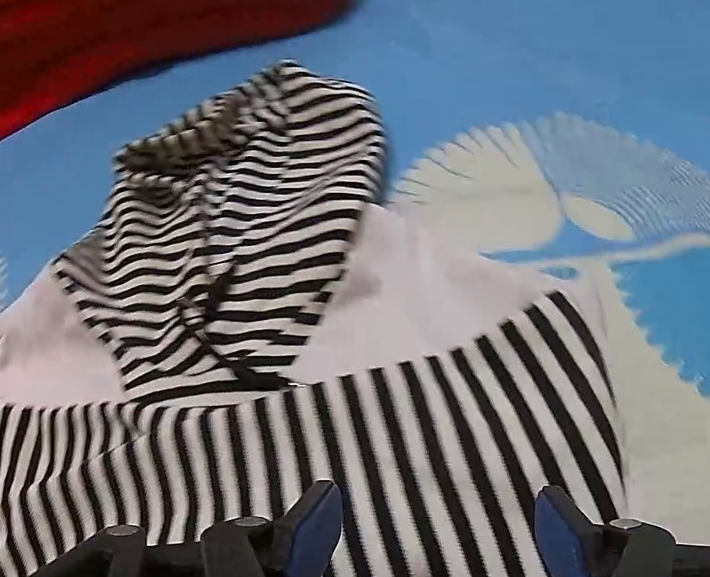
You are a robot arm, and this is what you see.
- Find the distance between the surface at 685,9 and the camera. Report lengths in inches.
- 22.8 in
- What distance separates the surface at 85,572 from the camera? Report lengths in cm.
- 7.6 cm
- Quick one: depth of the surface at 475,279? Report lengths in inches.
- 13.5 in
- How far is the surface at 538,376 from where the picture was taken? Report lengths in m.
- 0.287 m
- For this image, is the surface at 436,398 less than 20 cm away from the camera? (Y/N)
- N
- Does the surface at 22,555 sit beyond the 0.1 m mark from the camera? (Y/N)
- Y
